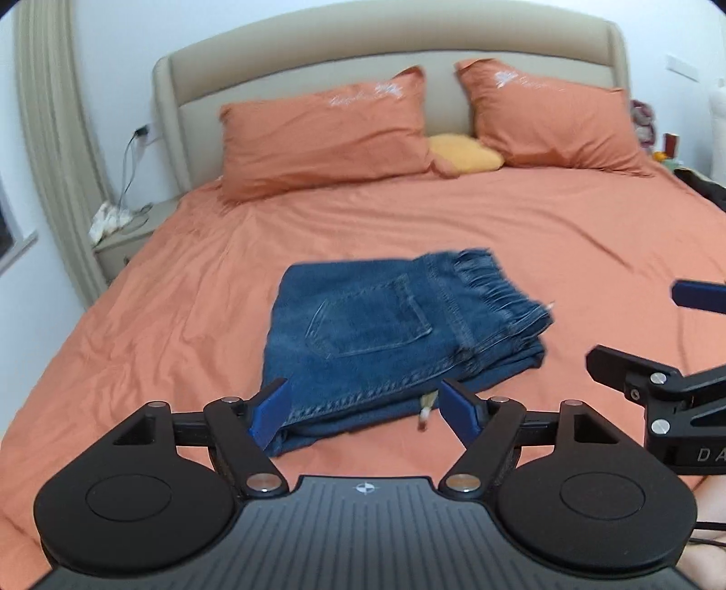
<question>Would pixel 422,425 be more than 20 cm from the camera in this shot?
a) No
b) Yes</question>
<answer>b</answer>
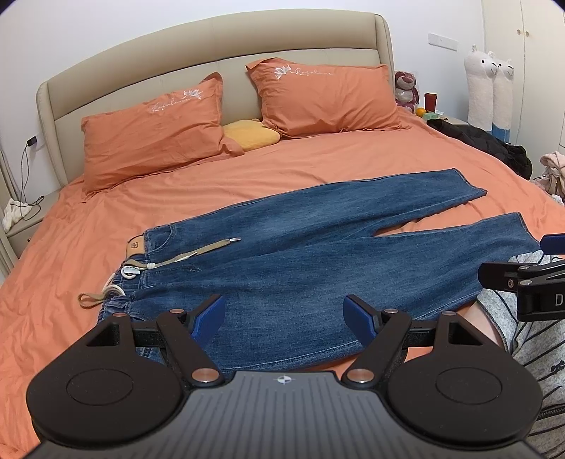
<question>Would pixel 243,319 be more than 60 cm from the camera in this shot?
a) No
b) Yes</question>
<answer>a</answer>
